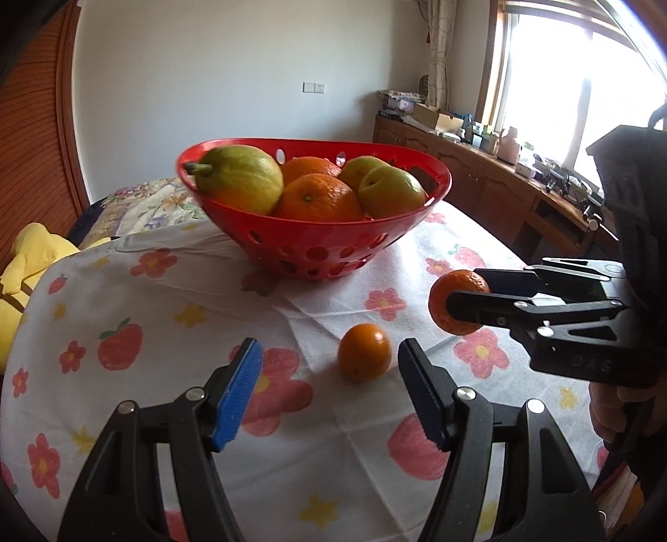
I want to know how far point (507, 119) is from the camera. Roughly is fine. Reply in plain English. 1.27 m or so.
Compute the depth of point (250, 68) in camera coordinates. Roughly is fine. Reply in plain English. Roughly 1.31 m from the viewpoint.
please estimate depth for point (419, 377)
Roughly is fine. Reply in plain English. It's about 0.08 m away.
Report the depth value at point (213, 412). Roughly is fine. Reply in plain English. Its depth is about 0.07 m.
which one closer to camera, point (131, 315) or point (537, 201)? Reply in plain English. Point (131, 315), by the look of it.
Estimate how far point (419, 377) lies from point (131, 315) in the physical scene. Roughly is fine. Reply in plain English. ~0.22 m
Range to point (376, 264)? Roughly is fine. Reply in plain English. 0.25 m, roughly.
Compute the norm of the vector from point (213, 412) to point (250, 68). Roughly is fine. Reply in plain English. Around 2.04 m.
